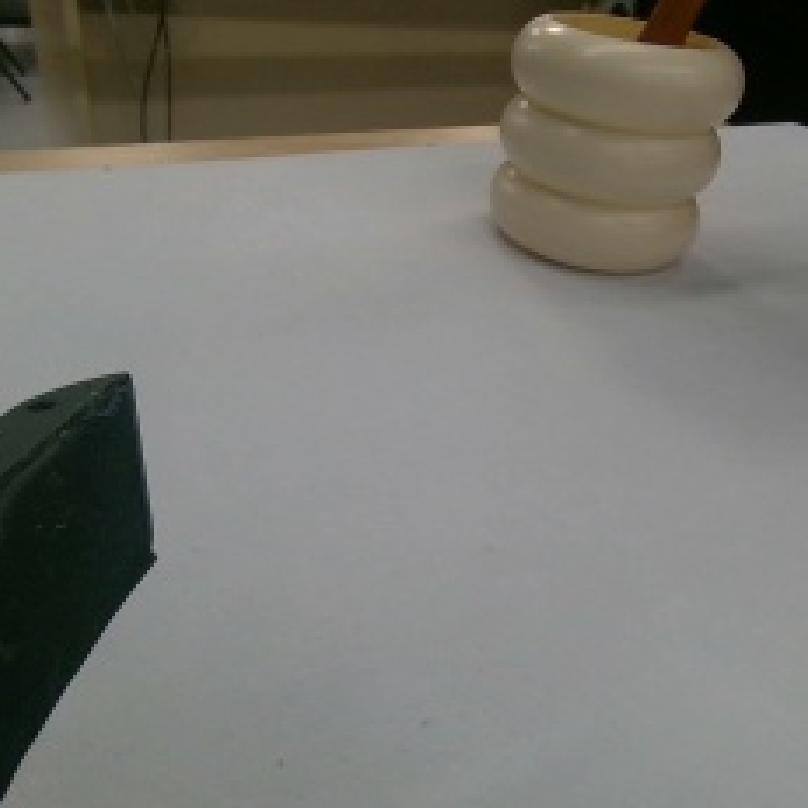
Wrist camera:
* **width of the cup:** 10 centimeters
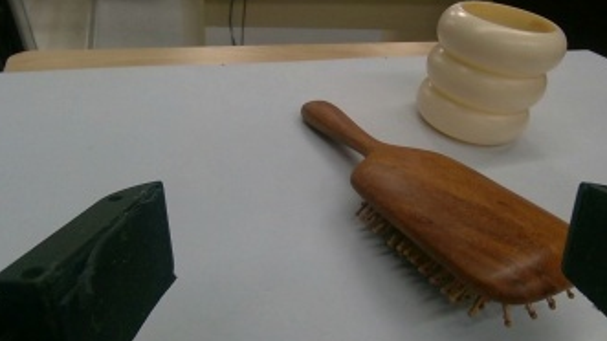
* **width of the cream ribbed cup:** 10 centimeters
